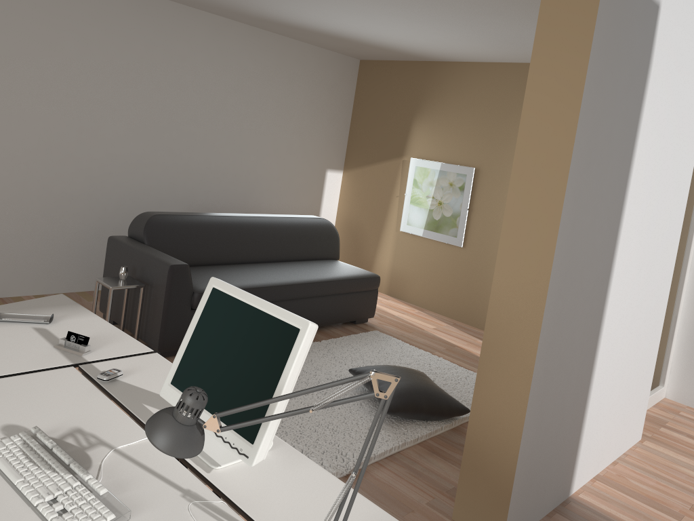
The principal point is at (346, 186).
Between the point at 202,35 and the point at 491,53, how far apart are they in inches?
106

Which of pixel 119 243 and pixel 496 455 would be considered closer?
pixel 496 455

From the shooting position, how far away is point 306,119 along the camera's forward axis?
22.0 feet

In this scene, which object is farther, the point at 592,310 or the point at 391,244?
the point at 391,244

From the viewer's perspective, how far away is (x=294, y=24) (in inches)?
218

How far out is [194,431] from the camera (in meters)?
1.31

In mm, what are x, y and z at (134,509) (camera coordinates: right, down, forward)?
(-492, 745, 1380)

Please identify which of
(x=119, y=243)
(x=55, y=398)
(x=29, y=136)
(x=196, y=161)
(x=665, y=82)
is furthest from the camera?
(x=196, y=161)

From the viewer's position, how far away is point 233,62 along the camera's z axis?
19.3 ft

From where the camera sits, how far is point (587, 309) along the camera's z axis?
9.21 feet

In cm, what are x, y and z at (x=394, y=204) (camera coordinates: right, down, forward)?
(53, 20, 670)

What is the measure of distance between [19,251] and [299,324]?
4016 millimetres

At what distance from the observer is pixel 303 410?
1.26 meters

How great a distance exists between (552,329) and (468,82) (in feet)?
13.0

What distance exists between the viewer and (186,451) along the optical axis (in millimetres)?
1282

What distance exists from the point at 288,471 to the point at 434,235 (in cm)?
478

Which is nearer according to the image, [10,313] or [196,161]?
[10,313]

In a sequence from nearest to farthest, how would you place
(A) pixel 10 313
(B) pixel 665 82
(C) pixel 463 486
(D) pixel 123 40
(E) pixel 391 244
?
(A) pixel 10 313 < (C) pixel 463 486 < (B) pixel 665 82 < (D) pixel 123 40 < (E) pixel 391 244

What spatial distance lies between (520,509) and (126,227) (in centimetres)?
402

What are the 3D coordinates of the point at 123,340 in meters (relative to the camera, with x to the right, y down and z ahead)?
(-0.89, 0.61, 2.38)

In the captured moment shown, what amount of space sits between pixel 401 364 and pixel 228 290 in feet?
9.71

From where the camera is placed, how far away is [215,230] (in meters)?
4.91

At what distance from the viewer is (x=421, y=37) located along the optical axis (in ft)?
17.2
